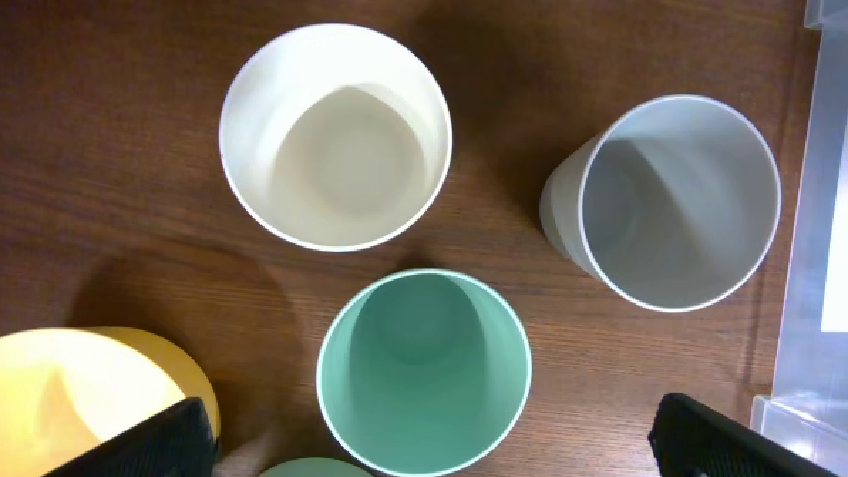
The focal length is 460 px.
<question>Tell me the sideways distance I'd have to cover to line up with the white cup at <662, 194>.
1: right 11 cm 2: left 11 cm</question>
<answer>1</answer>
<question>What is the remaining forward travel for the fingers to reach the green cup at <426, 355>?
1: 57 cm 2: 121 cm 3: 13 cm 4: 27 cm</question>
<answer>3</answer>
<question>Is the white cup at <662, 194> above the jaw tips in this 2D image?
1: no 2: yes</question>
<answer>2</answer>
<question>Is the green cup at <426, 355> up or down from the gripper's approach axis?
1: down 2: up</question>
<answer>1</answer>
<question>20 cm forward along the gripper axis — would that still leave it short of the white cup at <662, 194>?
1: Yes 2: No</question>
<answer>2</answer>
